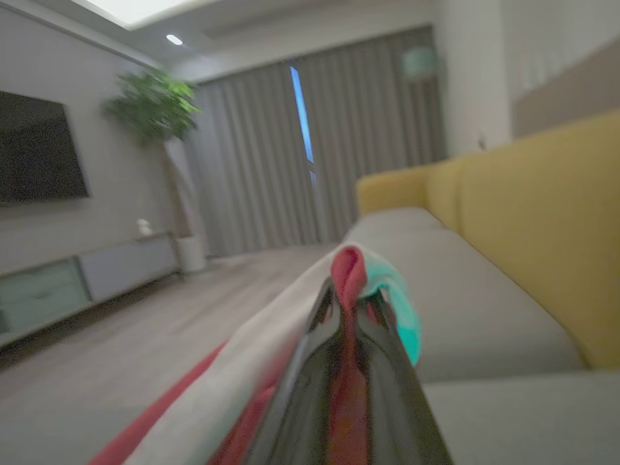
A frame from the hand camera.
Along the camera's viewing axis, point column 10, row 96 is 2.24 m out.
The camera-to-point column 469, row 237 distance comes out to 1.29 m.
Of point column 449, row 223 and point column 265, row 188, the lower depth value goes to point column 449, row 223.
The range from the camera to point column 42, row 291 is 1.96 m.
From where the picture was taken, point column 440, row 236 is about 1.24 m away.
